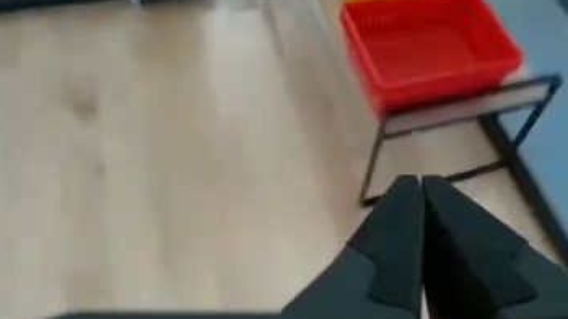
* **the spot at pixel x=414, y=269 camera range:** 6.5cm
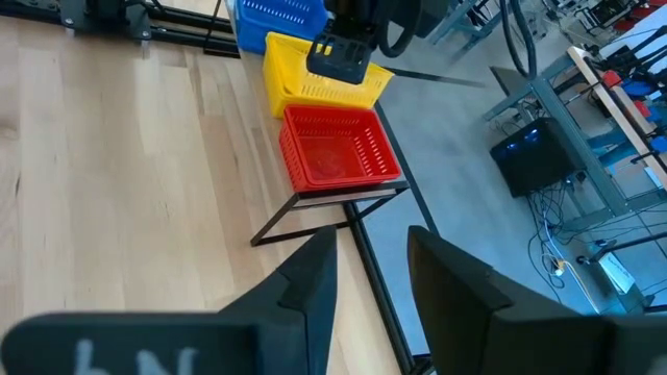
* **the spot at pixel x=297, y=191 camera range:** 42.1cm
